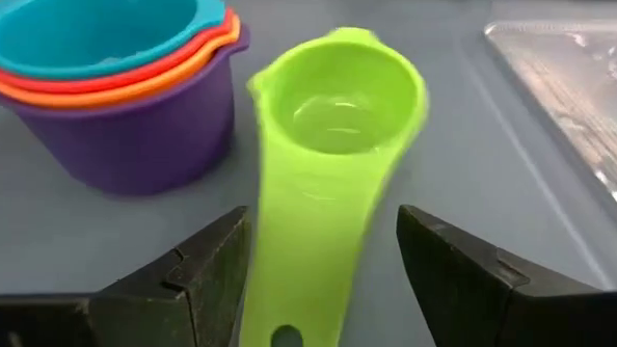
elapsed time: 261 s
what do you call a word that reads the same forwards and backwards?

it's called a palindrome, like "level".

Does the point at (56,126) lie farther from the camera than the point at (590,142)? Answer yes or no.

No

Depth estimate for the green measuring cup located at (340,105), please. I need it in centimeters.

16.3

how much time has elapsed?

261 s

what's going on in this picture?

a bright green cup with a long handle sits between two dark gripper fingers on a grey surface, next to a stack of colorful cups and a shiny silver tray.

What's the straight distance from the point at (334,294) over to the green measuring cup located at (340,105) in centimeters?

9.0

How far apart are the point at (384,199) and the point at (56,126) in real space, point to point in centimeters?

12.1

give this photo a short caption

gripper reaching for a green scoop

